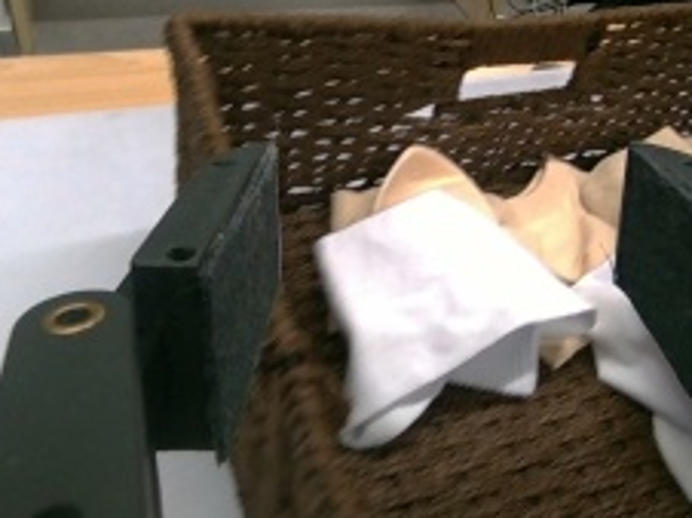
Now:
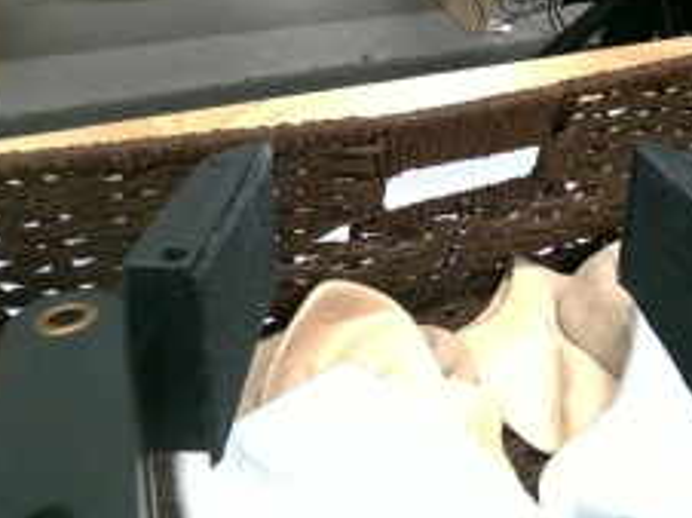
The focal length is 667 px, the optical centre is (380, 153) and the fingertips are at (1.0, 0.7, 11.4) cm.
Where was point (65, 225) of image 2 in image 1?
[248, 73]
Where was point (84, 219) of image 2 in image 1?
[260, 71]
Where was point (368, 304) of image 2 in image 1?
[441, 170]
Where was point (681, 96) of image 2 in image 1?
[683, 35]
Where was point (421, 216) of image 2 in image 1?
[484, 107]
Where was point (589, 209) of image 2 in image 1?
[608, 120]
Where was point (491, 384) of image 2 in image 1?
[531, 235]
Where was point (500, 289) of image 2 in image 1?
[536, 176]
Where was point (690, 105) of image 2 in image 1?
[689, 44]
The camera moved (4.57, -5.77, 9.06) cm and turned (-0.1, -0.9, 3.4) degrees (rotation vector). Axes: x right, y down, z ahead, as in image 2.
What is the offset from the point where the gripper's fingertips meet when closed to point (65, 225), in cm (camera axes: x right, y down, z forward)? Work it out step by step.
In image 1: (248, 73)
Lens distortion: small
With the camera's turn undone = (248, 73) rotated by (0.1, 0.9, -3.4) degrees = (254, 80)
Disparity in x = 254 - 65 = 189 px
Pixels from centre = 254 - 380 = -126 px
Depth = (focal length · move right - pixels from centre · move ahead) / disparity = (667 · 4.57 - (-126) · 9.06) / 189 = (3048.19 - (-1141.56)) / 189 = 4189.75 / 189 = 22.2 cm
Right of the camera = (x - centre x) · depth / focal length = (65 - 380) · 22.2 / 667 = -10.5 cm
Down from the camera = (y - centre y) · depth / focal length = (225 - 153) · 22.2 / 667 = 2.4 cm
Offset = (right, down, depth) - fingertips = (-10.5, 2.4, 22.2) - (1.0, 0.7, 11.4) = (-11.5, 1.7, 10.8) cm
Between the fingers? no
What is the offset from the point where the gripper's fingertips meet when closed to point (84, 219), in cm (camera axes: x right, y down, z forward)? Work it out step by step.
In image 1: (260, 71)
Lens distortion: small
With the camera's turn undone = (260, 71) rotated by (0.1, 0.9, -3.4) degrees = (266, 77)
Disparity in x = 266 - 84 = 182 px
Pixels from centre = 266 - 380 = -114 px
Depth = (focal length · move right - pixels from centre · move ahead) / disparity = (667 · 4.57 - (-114) · 9.06) / 182 = (3048.19 - (-1032.84)) / 182 = 4081.03 / 182 = 22.4 cm
Right of the camera = (x - centre x) · depth / focal length = (84 - 380) · 22.4 / 667 = -9.9 cm
Down from the camera = (y - centre y) · depth / focal length = (219 - 153) · 22.4 / 667 = 2.2 cm
Offset = (right, down, depth) - fingertips = (-9.9, 2.2, 22.4) - (1.0, 0.7, 11.4) = (-10.9, 1.5, 11.0) cm
Between the fingers? no
